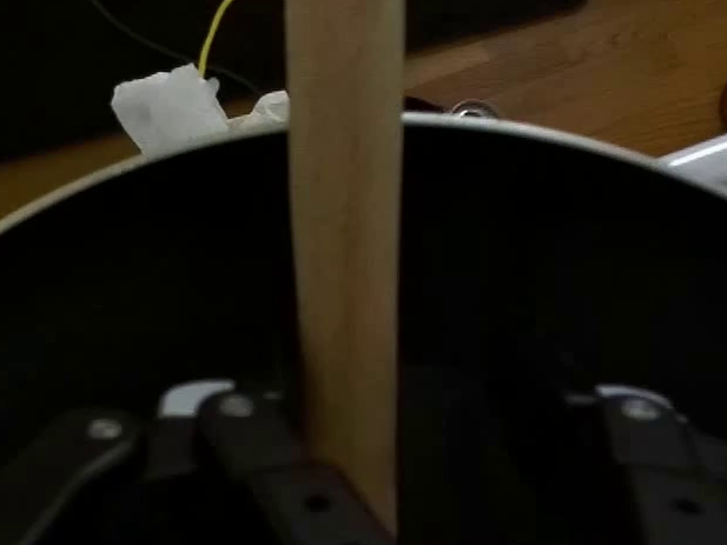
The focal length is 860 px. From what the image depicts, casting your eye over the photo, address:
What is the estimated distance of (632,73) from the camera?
135.6 centimetres

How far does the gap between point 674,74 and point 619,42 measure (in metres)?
0.09

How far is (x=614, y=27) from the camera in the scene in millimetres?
1383

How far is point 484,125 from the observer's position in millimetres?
186

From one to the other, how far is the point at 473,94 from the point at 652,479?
4.161ft

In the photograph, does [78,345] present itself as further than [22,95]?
No

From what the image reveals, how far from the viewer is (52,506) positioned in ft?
0.31

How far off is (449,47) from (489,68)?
6.9 centimetres

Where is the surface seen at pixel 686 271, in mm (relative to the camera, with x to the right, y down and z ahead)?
(64, 0, 190)

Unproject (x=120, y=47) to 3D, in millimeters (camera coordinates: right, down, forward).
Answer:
(-380, -354, 1313)

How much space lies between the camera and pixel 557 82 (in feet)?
4.42

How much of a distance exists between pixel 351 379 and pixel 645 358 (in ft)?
0.28

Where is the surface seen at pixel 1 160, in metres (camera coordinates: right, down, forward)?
(-0.547, -0.170, 1.243)

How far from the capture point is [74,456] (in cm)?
10.6

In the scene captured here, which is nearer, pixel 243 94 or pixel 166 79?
pixel 166 79

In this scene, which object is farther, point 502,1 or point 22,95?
point 502,1

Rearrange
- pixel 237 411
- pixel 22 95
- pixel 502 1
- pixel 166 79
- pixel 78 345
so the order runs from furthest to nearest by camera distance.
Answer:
pixel 502 1 → pixel 22 95 → pixel 166 79 → pixel 78 345 → pixel 237 411

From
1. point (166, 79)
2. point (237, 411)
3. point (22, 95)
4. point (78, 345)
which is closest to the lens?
point (237, 411)

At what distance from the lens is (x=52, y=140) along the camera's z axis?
125.5 cm

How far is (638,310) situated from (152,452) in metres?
0.12

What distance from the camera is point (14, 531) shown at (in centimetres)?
9.2

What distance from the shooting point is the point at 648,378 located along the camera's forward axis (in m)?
0.20
